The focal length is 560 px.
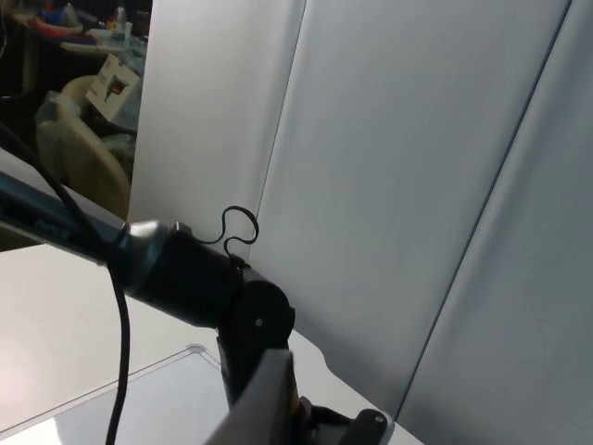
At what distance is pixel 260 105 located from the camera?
1009 millimetres

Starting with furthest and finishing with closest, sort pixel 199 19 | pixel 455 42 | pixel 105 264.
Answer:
pixel 199 19, pixel 455 42, pixel 105 264

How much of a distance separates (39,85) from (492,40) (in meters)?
3.20

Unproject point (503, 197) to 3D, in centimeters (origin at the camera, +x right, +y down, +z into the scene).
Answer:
(27.1, -5.5, 74.0)

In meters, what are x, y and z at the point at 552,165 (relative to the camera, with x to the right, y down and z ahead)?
(0.313, -0.090, 0.694)

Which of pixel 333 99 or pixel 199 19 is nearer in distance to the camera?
pixel 333 99

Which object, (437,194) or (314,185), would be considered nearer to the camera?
(437,194)

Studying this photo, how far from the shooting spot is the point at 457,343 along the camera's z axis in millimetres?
821

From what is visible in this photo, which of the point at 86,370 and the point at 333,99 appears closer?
the point at 86,370

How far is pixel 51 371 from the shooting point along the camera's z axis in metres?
0.75

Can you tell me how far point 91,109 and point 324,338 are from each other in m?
1.60

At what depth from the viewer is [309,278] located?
3.283 ft

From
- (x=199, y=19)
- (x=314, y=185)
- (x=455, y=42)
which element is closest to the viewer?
(x=455, y=42)

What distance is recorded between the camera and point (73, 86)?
2244 mm

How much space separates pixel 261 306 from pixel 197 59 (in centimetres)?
82.6

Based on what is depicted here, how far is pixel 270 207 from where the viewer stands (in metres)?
1.04

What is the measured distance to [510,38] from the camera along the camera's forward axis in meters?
0.70

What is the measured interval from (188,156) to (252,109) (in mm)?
216

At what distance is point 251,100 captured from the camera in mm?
1021

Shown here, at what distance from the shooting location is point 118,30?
10.939 ft

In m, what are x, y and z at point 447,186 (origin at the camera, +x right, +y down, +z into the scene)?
(0.211, -0.073, 0.790)

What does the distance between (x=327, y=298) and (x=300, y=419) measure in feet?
1.76

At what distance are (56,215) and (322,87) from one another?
2.104 feet
